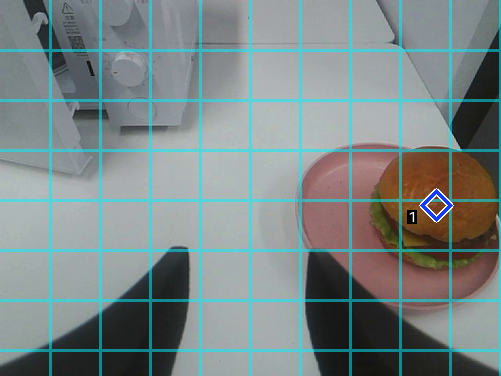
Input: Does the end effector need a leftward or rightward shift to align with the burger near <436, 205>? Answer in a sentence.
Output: I'm going with right.
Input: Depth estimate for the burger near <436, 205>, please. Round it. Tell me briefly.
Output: Maybe 33 cm.
